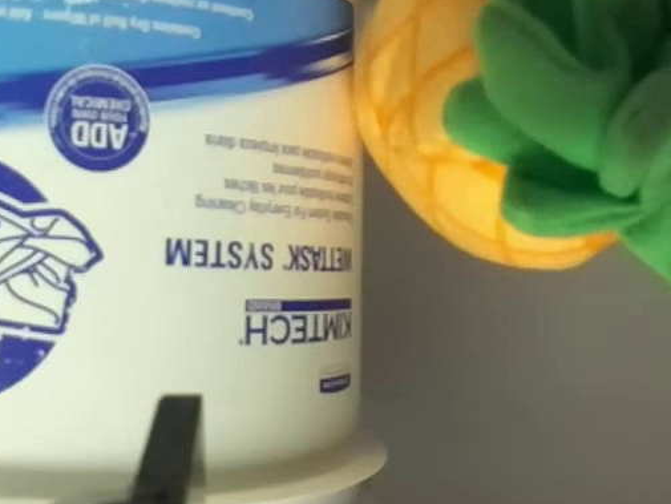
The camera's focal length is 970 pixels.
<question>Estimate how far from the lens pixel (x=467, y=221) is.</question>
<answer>8.8 in.</answer>
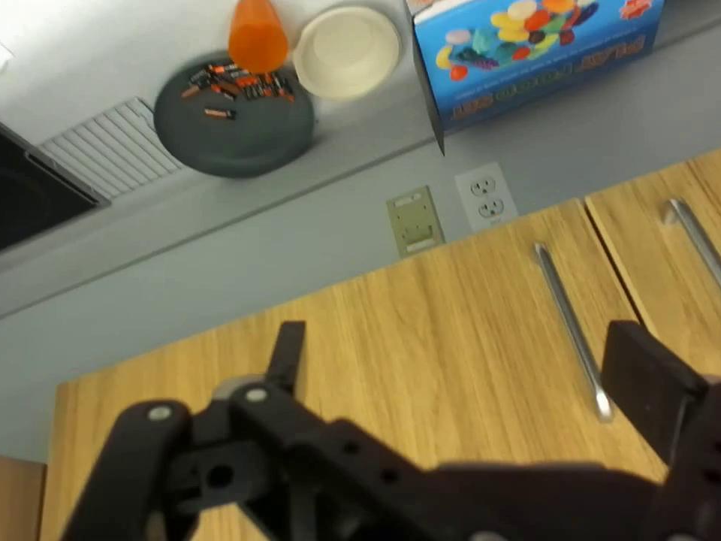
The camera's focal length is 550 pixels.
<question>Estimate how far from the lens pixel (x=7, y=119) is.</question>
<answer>33.2 in.</answer>
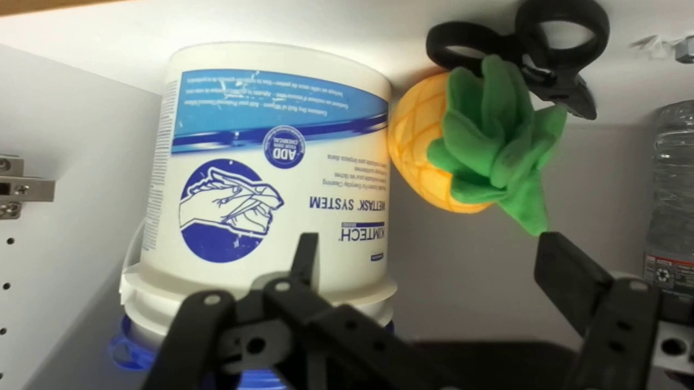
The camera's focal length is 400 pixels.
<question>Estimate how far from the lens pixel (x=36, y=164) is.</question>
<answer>11.3 in.</answer>
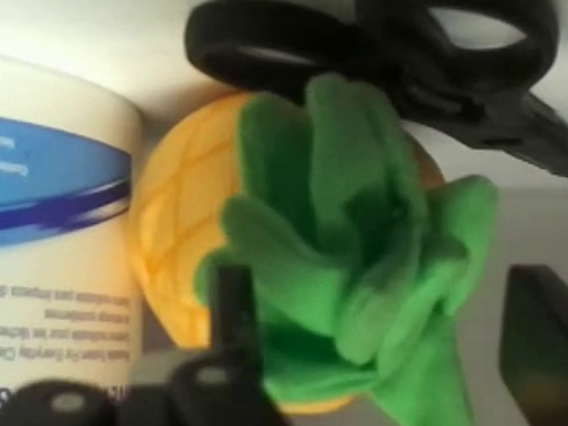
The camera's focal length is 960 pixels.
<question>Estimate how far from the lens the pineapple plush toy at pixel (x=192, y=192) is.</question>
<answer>9.0 in.</answer>
